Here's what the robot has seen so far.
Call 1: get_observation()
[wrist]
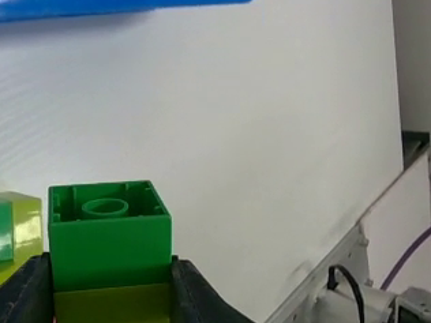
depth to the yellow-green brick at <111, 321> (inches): 6
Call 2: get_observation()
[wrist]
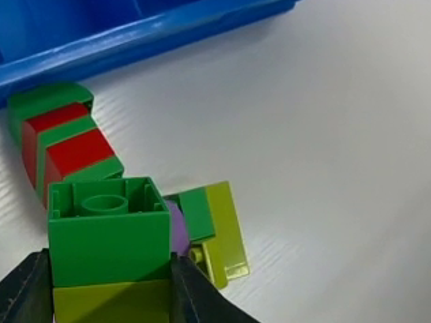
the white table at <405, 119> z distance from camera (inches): 19
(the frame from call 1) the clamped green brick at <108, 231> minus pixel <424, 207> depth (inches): -27
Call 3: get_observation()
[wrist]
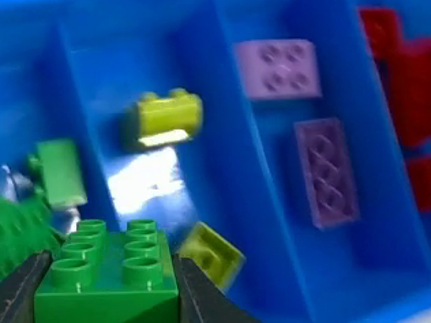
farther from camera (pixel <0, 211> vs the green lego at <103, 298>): pixel <0, 211>
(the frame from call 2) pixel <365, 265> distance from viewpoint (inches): 18
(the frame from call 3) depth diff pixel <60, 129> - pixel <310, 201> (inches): -2
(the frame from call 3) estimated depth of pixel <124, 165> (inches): 12
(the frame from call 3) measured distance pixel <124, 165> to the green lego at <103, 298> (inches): 8
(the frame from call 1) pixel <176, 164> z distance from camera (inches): 16
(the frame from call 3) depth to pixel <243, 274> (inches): 12
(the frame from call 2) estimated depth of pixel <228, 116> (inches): 16
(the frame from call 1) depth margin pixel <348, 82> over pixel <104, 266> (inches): 19
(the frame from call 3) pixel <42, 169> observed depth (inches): 10
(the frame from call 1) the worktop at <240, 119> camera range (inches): 18
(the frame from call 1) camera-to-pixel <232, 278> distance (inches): 19
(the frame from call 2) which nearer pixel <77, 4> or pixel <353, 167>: pixel <77, 4>
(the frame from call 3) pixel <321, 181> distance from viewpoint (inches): 13
